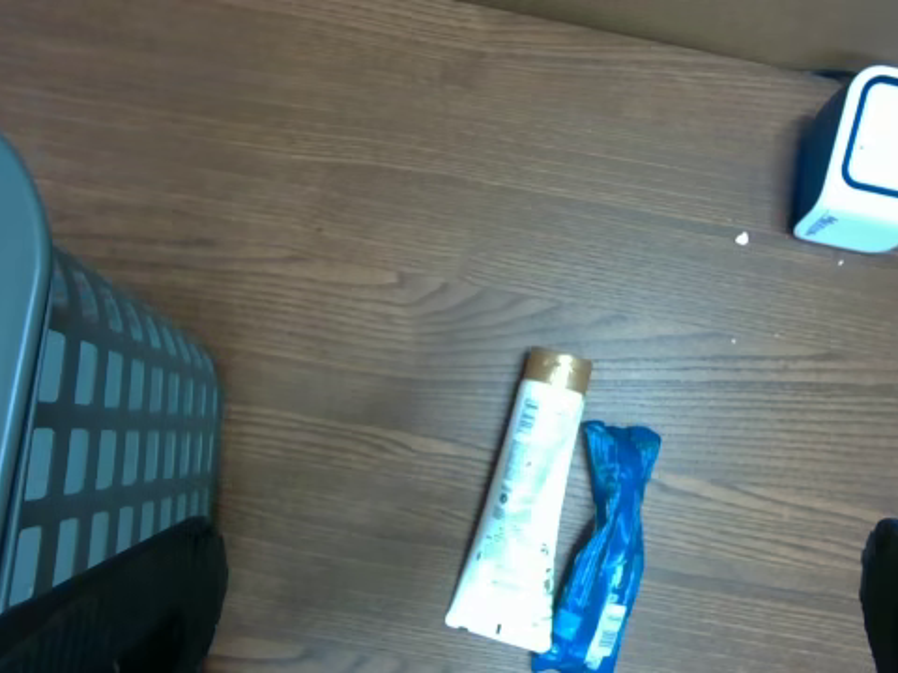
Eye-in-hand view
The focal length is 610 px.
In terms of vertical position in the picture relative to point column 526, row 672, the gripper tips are further up.
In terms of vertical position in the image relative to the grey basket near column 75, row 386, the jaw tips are further down.
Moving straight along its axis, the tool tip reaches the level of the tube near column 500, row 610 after 233 mm.
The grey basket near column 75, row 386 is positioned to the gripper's left.
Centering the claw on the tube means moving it 24 mm left and 293 mm down.
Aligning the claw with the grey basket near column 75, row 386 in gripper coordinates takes 183 mm left and 51 mm down.
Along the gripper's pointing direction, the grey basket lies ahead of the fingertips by 137 mm.
